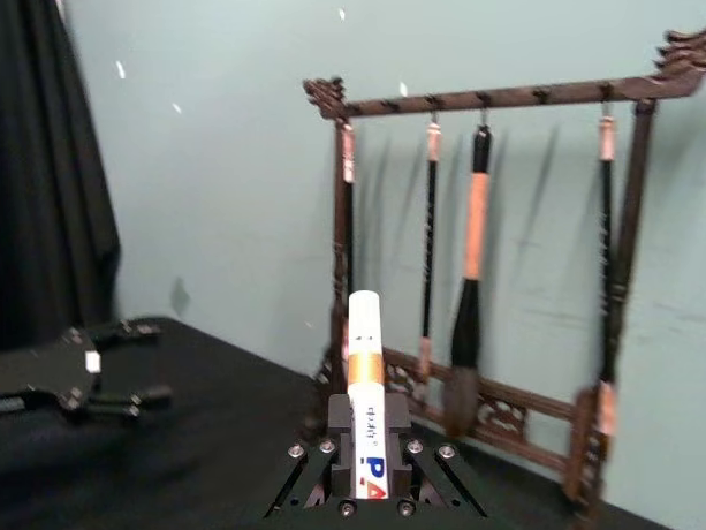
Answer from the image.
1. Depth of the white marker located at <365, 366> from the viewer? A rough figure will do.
16cm
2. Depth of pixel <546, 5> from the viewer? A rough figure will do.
36cm
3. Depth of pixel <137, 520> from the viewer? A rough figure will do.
37cm
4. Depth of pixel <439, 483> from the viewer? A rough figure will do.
13cm
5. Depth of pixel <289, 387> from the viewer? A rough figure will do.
58cm
